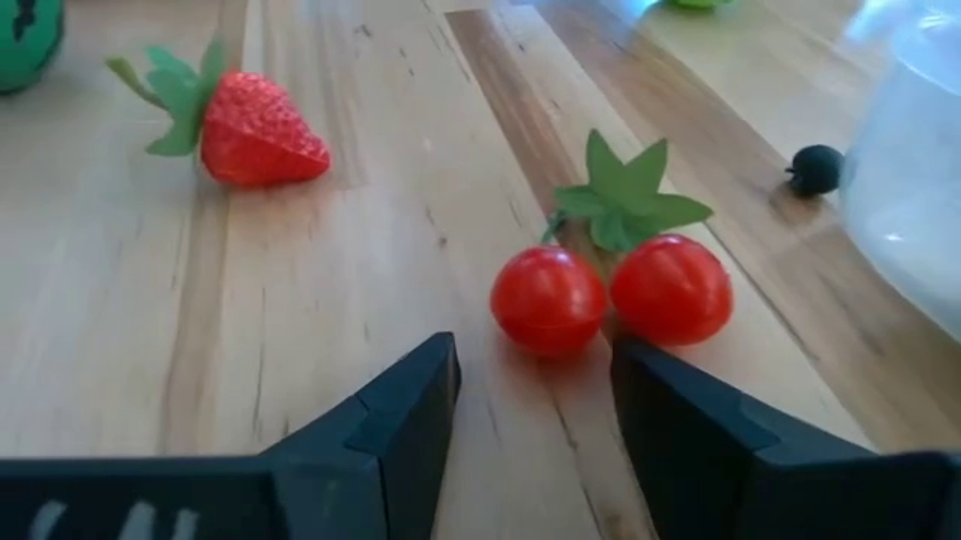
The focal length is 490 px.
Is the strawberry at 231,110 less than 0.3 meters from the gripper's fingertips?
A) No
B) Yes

B)

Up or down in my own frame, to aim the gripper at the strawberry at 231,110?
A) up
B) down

A)

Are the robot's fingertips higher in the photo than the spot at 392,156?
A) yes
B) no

B)

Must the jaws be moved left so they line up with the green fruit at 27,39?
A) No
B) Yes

B)

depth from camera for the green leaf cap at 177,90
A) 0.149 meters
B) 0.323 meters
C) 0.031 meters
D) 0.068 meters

A)

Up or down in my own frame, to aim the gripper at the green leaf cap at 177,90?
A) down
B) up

B)

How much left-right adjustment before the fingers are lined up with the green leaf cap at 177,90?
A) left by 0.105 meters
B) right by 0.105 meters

A)

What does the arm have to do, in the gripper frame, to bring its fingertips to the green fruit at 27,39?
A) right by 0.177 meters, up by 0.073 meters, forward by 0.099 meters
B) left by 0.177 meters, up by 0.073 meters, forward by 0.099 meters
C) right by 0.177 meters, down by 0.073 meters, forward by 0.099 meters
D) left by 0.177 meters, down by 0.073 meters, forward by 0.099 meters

B)

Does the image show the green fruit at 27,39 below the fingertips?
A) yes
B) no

B)

